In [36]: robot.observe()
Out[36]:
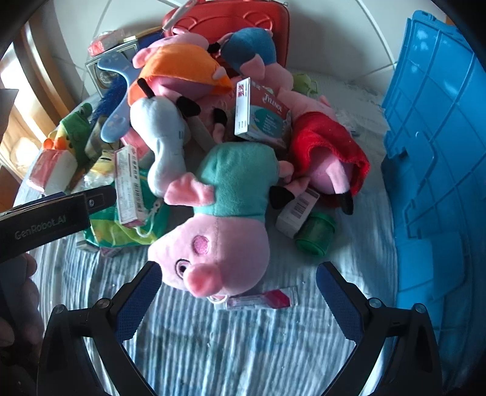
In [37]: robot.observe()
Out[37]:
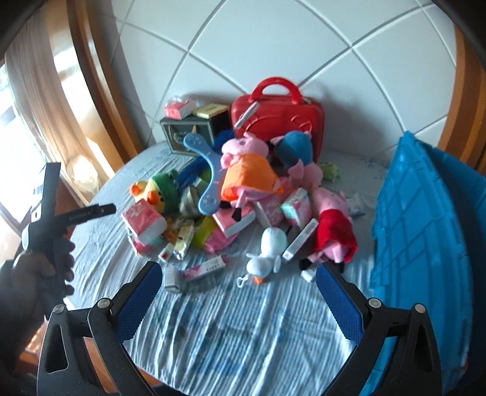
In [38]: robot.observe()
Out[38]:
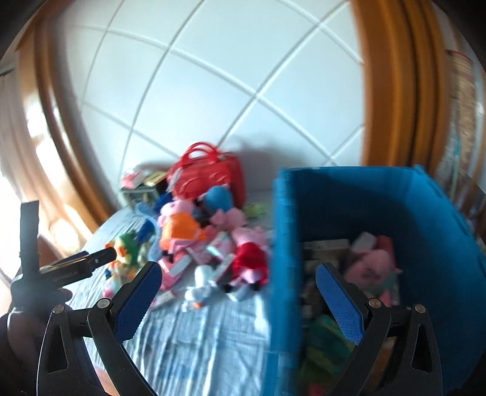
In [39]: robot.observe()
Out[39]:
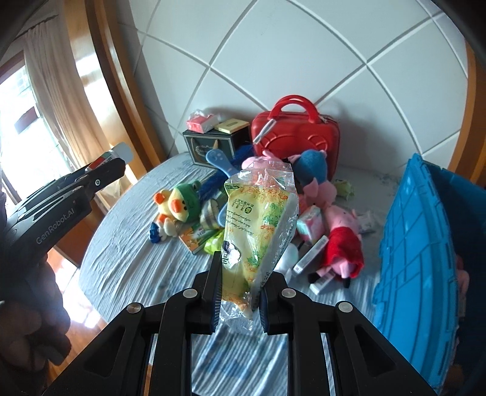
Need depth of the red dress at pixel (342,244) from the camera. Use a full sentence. The range from the camera to the red dress at pixel (342,244) is 35.2 cm.
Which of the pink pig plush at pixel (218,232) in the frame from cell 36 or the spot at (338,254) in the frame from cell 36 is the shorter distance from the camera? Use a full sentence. Between the pink pig plush at pixel (218,232) in the frame from cell 36 and the spot at (338,254) in the frame from cell 36, the one that comes first in depth is the pink pig plush at pixel (218,232) in the frame from cell 36.
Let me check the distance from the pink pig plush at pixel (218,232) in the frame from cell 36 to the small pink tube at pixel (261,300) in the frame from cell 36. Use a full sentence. The straight-line distance between the pink pig plush at pixel (218,232) in the frame from cell 36 and the small pink tube at pixel (261,300) in the frame from cell 36 is 9.6 cm.
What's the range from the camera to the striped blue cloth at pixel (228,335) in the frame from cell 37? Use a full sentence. The depth of the striped blue cloth at pixel (228,335) in the frame from cell 37 is 29.2 cm.
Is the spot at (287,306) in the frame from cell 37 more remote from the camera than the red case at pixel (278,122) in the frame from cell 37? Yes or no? No
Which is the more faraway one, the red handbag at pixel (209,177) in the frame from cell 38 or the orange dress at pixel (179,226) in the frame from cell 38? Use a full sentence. Of the red handbag at pixel (209,177) in the frame from cell 38 and the orange dress at pixel (179,226) in the frame from cell 38, the camera is farther from the red handbag.
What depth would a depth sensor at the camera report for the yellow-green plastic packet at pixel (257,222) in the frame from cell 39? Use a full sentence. Seen from the camera, the yellow-green plastic packet at pixel (257,222) in the frame from cell 39 lies at a depth of 9.2 cm.
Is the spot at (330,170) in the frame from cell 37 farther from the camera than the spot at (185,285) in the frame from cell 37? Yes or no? Yes
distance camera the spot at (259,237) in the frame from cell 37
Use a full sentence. The spot at (259,237) in the frame from cell 37 has a depth from the camera of 42.4 cm.
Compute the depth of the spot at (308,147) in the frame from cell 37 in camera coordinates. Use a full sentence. The spot at (308,147) in the frame from cell 37 appears at a camera distance of 39.8 cm.
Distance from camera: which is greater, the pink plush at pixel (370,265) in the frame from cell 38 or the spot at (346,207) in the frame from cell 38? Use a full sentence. Of the pink plush at pixel (370,265) in the frame from cell 38 and the spot at (346,207) in the frame from cell 38, the one sitting further away is the spot at (346,207) in the frame from cell 38.
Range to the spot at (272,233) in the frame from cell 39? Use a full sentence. The distance between the lens and the spot at (272,233) in the frame from cell 39 is 8.9 cm.
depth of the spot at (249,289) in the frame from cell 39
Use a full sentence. From where the picture was taken, the spot at (249,289) in the frame from cell 39 is about 8.8 cm away.
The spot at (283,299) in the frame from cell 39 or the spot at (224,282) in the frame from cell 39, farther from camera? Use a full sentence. Given the spot at (283,299) in the frame from cell 39 and the spot at (224,282) in the frame from cell 39, the farther one from the lens is the spot at (224,282) in the frame from cell 39.
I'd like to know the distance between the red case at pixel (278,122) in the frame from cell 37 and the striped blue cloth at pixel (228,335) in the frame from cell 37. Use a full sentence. As the crow flies, the red case at pixel (278,122) in the frame from cell 37 to the striped blue cloth at pixel (228,335) in the frame from cell 37 is 47.9 cm.
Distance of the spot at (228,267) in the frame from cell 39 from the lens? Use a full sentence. The distance from the camera to the spot at (228,267) in the frame from cell 39 is 9.4 cm.
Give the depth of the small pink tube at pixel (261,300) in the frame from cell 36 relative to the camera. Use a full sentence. The scene depth at the small pink tube at pixel (261,300) in the frame from cell 36 is 19.1 cm.
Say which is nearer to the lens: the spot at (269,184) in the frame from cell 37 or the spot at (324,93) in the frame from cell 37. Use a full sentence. Of the spot at (269,184) in the frame from cell 37 and the spot at (324,93) in the frame from cell 37, the lower depth value goes to the spot at (269,184) in the frame from cell 37.
